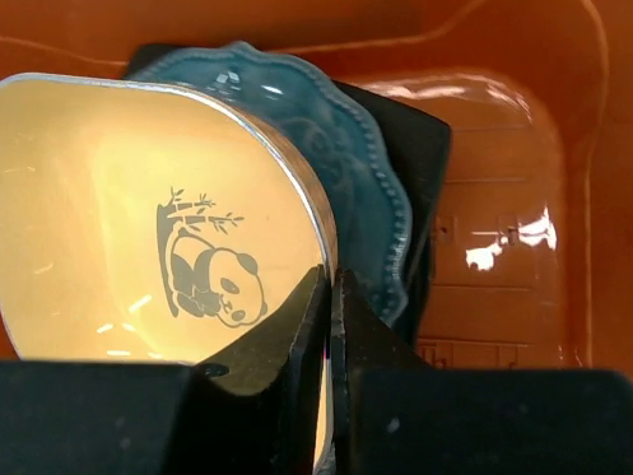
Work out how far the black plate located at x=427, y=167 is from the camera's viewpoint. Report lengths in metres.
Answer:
0.206 m
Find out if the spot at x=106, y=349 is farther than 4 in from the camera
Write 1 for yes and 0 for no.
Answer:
1
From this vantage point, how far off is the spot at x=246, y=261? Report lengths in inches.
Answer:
7.5 in
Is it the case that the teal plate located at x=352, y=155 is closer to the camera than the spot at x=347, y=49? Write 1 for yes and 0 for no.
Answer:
1
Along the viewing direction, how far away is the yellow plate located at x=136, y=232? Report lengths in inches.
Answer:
8.2 in
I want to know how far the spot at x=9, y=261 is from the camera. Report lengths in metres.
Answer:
0.200 m
